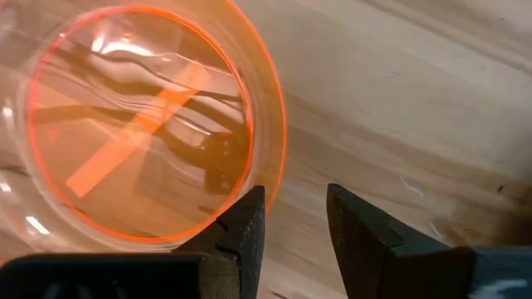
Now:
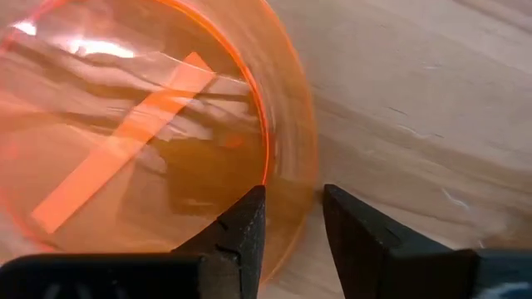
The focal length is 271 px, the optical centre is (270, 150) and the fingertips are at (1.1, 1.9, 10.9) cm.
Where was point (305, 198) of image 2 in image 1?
[277, 176]
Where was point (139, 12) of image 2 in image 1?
[156, 28]
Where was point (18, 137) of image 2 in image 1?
[55, 127]
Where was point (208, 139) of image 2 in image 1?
[203, 131]
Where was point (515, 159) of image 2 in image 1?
[462, 156]
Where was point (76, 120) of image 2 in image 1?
[101, 113]
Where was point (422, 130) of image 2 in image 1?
[380, 126]
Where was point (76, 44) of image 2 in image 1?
[107, 51]
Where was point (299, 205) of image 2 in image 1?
[273, 182]
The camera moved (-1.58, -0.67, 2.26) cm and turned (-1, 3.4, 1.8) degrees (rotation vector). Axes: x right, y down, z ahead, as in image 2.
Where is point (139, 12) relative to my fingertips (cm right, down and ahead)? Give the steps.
In image 1: (156, 28)
Lens distortion: small
Corrected for the turn = (156, 28) rotated by (1, -3.4, -1.8) degrees = (131, 23)
Disparity in y = 23 - 12 = 11 px
Pixels from centre = 23 - 150 = -127 px
Depth = (focal length * move down - pixels from centre * move ahead) / disparity = (271 * (-0.67) - (-127) * 2.26) / 11 = (-181.57 - (-287.02)) / 11 = 105.45 / 11 = 9.6 cm
Right of the camera = (x - centre x) * depth / focal length = (139 - 270) * 9.6 / 271 = -4.6 cm
Down from the camera = (y - centre y) * depth / focal length = (12 - 150) * 9.6 / 271 = -4.9 cm
Offset = (right, down, depth) - fingertips = (-4.6, -4.9, 9.6) - (1.1, 1.9, 10.9) = (-5.7, -6.8, -1.3) cm
Between the fingers? no
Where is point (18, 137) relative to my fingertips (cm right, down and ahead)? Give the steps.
In image 1: (55, 127)
Lens distortion: small
Corrected for the turn = (55, 127) rotated by (1, -3.4, -1.8) degrees = (26, 128)
Disparity in y = 128 - 137 = -9 px, too small to triangulate
Depth by eye ≈ 11.7 cm
Right of the camera = (x - centre x) * depth / focal length = (18 - 270) * 11.7 / 271 = -10.9 cm
Down from the camera = (y - centre y) * depth / focal length = (137 - 150) * 11.7 / 271 = -0.6 cm
Offset = (right, down, depth) - fingertips = (-10.9, -0.6, 11.7) - (1.1, 1.9, 10.9) = (-12.0, -2.5, 0.8) cm
Between the fingers? no
